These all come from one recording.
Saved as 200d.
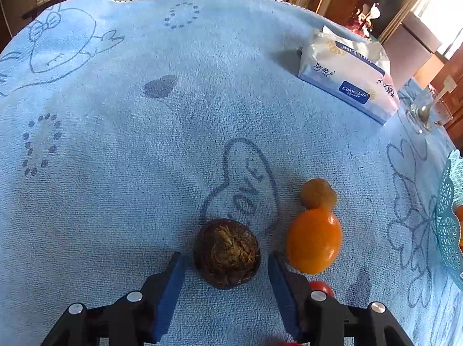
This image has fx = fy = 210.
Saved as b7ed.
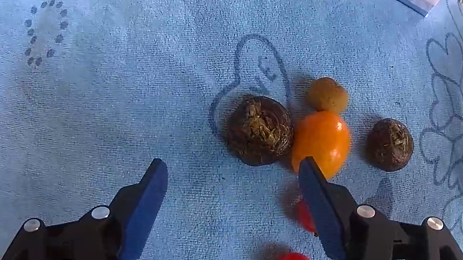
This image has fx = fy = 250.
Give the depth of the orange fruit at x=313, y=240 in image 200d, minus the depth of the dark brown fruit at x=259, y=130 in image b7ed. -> -2.6 cm
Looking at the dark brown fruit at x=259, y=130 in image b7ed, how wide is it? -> roughly 4.1 cm
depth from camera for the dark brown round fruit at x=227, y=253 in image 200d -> roughly 11.0 cm
